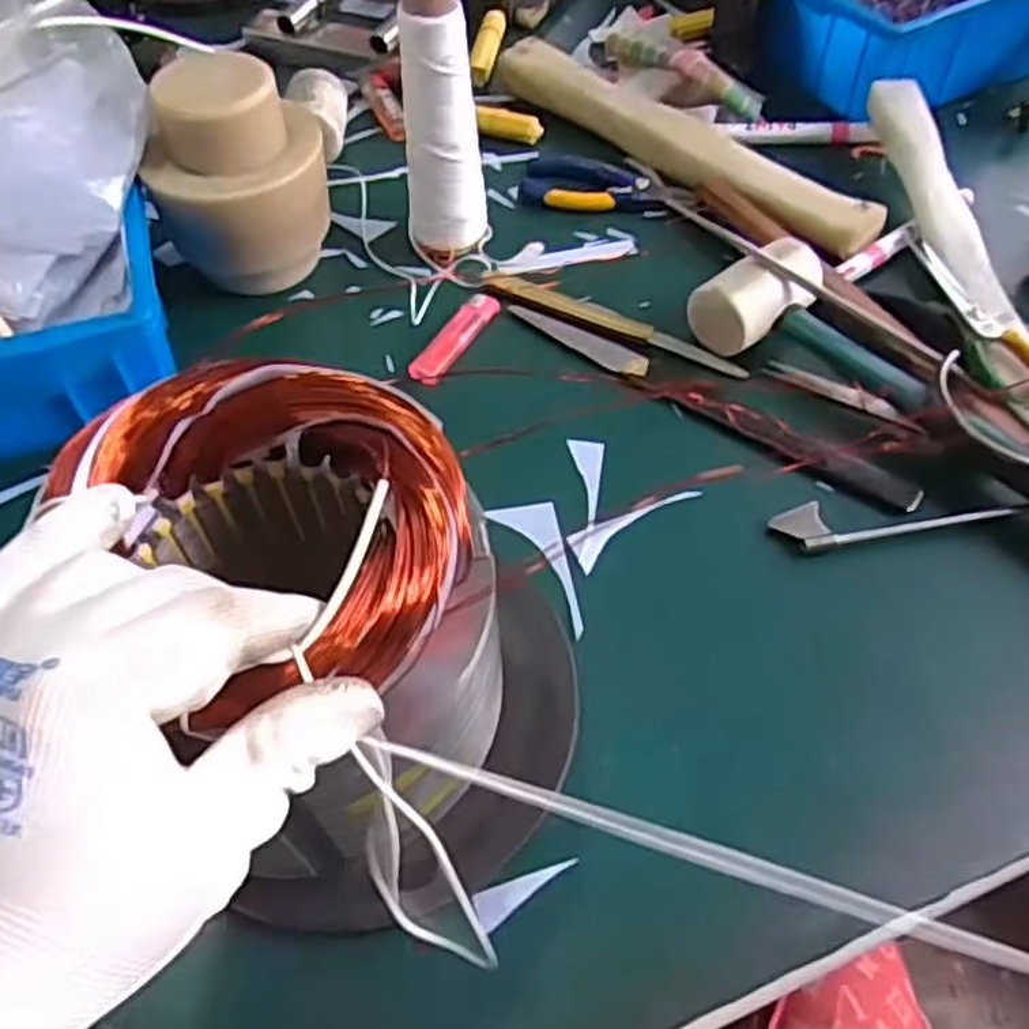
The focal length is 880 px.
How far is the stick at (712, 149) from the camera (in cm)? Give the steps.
Endpoints: (500, 58), (874, 240)
Physical span ≈ 31.0 cm
Apparent span = √((874 - 500)² + (240 - 58)²) = 416 px
Distance from the camera = focal length × physical span / apparent span = 880 × 31.0 / 416 = 65.6 cm
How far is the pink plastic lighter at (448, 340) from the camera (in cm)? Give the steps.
Endpoints: (492, 296), (416, 381)
Physical span ≈ 7.2 cm
Apparent span = √((492 - 416)² + (381 - 296)²) = 114 px
Distance from the camera = focal length × physical span / apparent span = 880 × 7.2 / 114 = 55.6 cm
